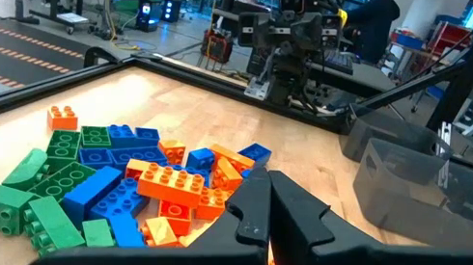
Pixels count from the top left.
1. Suppose something hits the green brick at pixel (53, 234) on the side opposite the orange block at pixel (169, 184). Does the green brick at pixel (53, 234) move left or right in the image?
right
2. Suppose someone nudged the green brick at pixel (53, 234) closer to the gripper. In the camera's view, would it shift left or right?
right
